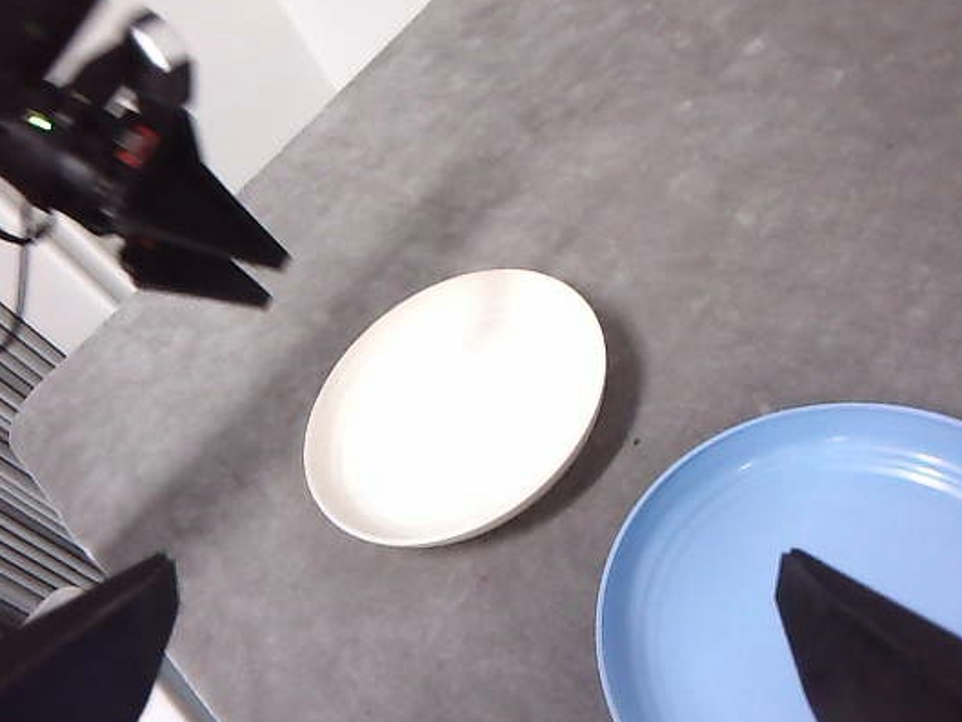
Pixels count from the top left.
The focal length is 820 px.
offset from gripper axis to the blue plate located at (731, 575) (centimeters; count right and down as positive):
(11.4, 14.2)
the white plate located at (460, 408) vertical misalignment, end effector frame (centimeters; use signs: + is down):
12.6
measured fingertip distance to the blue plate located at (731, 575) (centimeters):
27.6
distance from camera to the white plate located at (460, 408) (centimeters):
50.3
